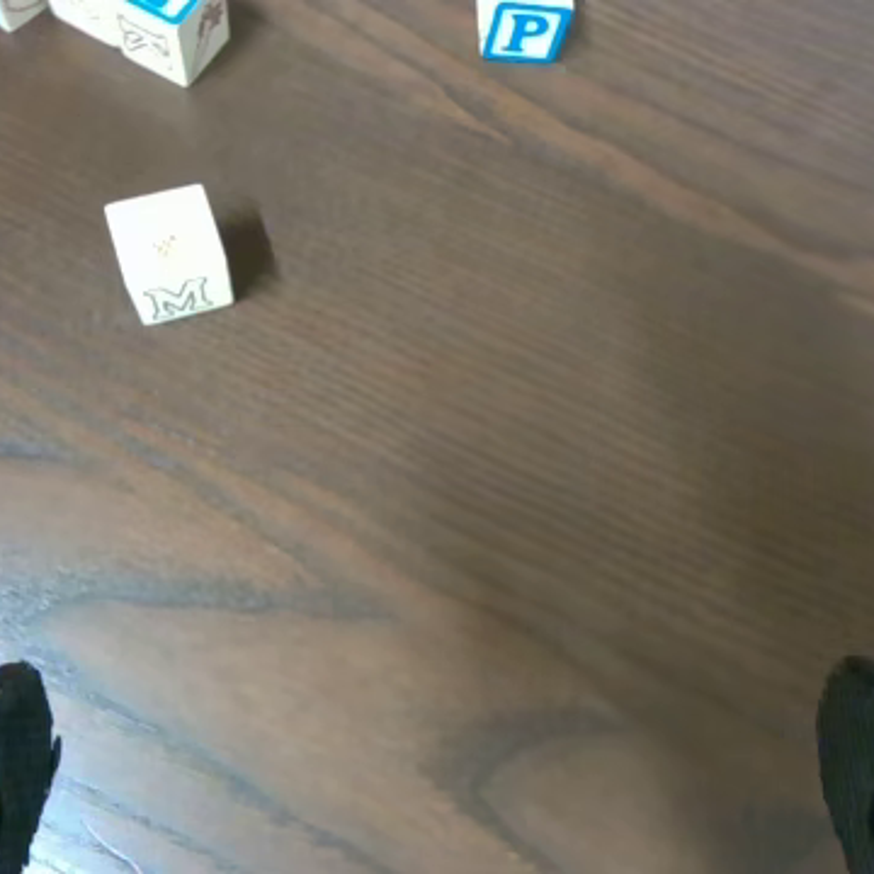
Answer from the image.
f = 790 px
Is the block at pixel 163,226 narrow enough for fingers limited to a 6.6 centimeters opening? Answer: Yes
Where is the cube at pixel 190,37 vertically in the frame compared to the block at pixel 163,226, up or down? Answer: up
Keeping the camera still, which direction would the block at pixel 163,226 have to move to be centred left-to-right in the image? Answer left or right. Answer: right
